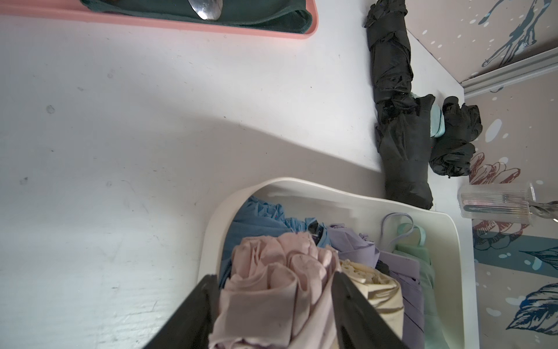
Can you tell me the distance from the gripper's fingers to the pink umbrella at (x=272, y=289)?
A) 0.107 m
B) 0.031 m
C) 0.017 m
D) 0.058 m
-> C
